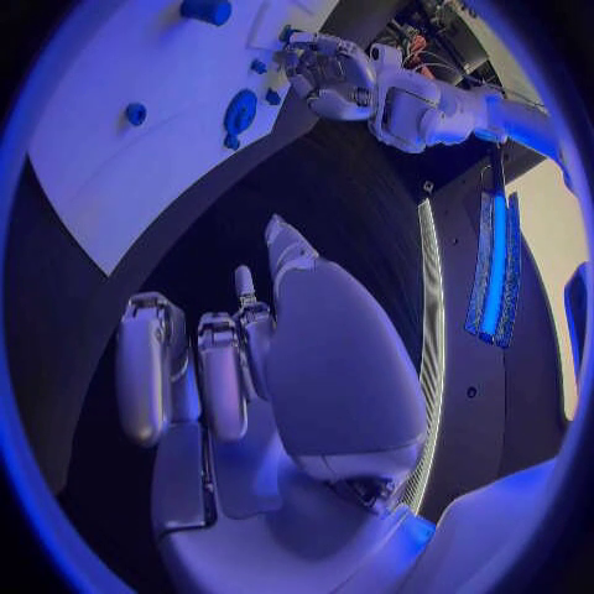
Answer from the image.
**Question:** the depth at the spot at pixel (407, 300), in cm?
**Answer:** 115.5 centimetres

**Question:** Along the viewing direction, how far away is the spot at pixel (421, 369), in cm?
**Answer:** 106.2 centimetres

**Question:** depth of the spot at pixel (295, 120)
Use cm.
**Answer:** 38.7 centimetres

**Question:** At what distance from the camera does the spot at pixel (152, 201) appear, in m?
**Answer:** 0.150 metres

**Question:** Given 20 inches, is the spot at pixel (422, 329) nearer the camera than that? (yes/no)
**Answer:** No

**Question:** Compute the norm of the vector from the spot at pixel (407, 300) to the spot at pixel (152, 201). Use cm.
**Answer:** 148.8 centimetres

